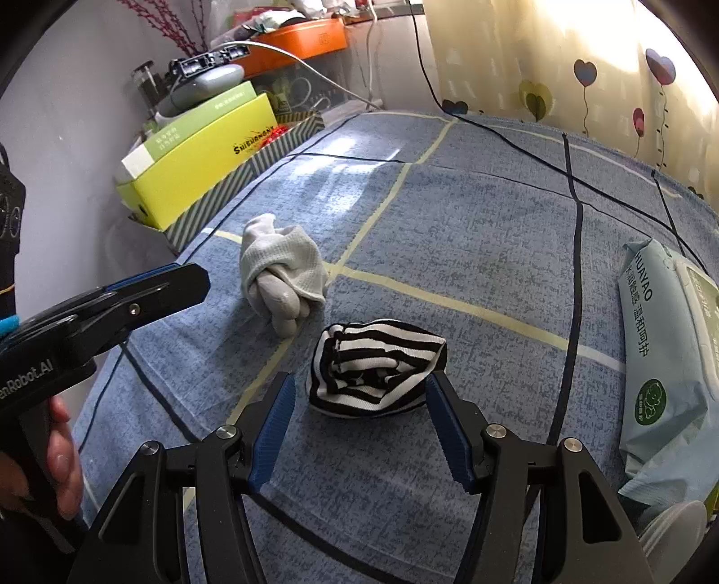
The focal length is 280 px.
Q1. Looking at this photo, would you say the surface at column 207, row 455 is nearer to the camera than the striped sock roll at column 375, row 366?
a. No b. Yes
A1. b

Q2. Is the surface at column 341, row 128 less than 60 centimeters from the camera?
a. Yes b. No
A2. a

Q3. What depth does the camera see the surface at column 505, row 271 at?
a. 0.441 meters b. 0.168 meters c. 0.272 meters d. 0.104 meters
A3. b

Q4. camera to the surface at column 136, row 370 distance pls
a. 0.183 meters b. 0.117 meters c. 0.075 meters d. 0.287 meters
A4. a

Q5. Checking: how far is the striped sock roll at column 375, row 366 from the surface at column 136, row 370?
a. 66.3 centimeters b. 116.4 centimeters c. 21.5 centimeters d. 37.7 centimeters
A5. c

